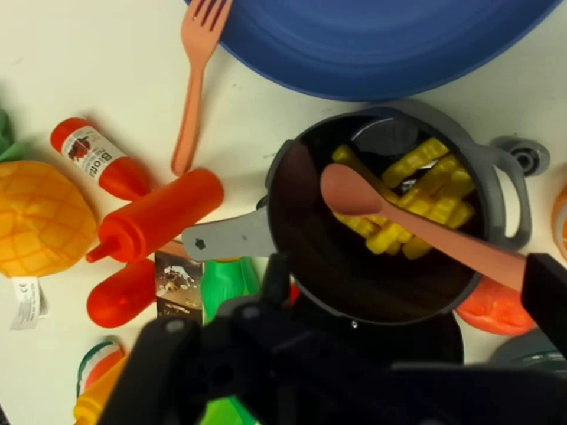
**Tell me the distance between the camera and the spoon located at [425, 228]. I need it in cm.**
The spoon located at [425, 228] has a depth from the camera of 21.2 cm.

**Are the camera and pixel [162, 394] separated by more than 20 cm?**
No.

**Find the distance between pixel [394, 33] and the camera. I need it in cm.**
Judging by eye, pixel [394, 33] is 24.7 cm from the camera.

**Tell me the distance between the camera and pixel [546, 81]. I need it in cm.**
Judging by eye, pixel [546, 81] is 22.9 cm from the camera.

